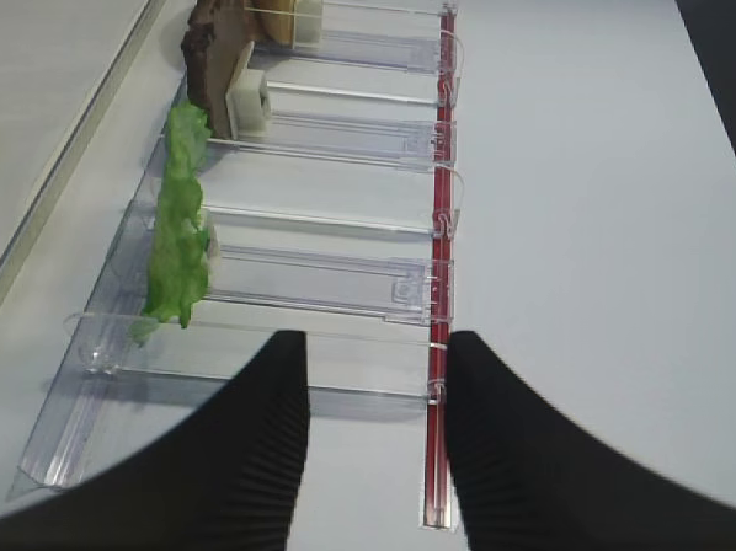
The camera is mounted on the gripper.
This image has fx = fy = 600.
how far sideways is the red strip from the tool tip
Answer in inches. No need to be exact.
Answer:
1 right
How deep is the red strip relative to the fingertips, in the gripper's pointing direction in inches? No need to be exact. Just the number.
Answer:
5
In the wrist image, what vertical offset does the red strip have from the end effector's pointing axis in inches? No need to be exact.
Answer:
5 down
